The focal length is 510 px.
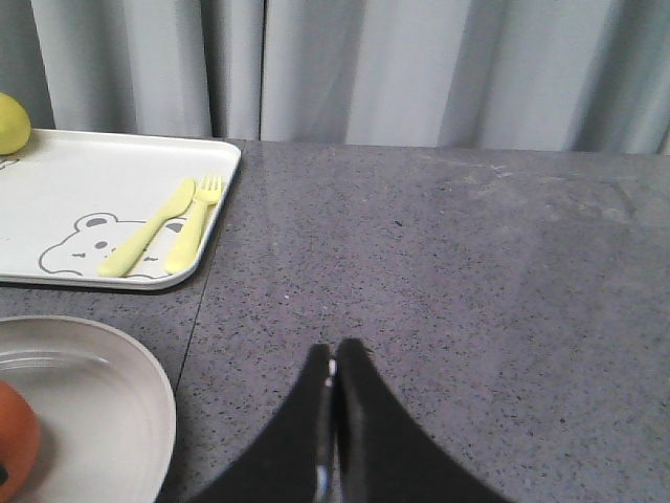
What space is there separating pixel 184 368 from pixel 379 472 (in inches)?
11.55

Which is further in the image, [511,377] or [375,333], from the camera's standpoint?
[375,333]

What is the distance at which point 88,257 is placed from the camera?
0.421m

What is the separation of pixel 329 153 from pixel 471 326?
31.8 centimetres

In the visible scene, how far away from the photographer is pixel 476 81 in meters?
0.640

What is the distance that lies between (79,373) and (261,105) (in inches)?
16.07

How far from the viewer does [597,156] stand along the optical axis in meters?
0.676

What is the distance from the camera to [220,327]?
1.211 feet

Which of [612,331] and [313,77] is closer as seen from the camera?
[612,331]

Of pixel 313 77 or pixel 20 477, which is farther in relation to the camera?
pixel 313 77

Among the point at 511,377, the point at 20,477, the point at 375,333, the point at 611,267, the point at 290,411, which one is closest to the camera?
the point at 290,411

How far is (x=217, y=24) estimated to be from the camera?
0.595 meters

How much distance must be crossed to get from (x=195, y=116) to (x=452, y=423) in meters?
0.482

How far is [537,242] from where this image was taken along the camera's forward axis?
0.492 meters

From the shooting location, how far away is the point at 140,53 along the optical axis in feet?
1.983

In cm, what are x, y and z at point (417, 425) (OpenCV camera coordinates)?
(1.3, 2.9, 7.9)

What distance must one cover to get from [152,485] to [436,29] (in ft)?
1.755

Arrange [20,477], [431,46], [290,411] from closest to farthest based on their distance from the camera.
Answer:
[290,411]
[20,477]
[431,46]

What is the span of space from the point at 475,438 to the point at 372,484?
269 mm

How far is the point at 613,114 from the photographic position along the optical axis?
678 mm

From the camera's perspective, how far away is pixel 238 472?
68 millimetres

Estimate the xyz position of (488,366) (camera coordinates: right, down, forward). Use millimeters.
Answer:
(107, 87, 354)

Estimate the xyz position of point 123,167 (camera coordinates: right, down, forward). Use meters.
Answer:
(-0.224, -0.077, 0.556)
